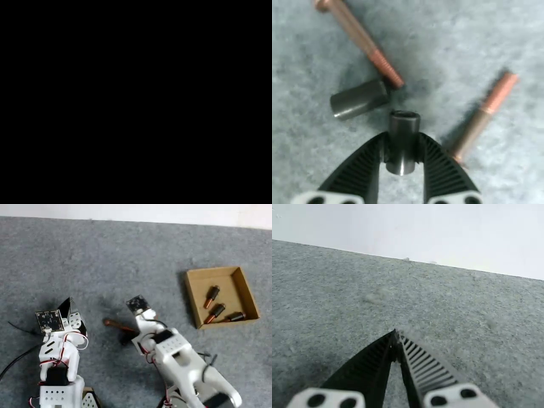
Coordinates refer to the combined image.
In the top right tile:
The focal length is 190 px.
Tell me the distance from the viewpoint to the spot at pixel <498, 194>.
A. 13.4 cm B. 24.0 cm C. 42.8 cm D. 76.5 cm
A

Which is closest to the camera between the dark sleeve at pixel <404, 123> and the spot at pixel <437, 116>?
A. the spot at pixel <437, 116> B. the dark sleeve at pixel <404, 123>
B

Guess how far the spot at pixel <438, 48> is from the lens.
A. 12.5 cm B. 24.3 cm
A

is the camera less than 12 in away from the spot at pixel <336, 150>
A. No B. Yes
B

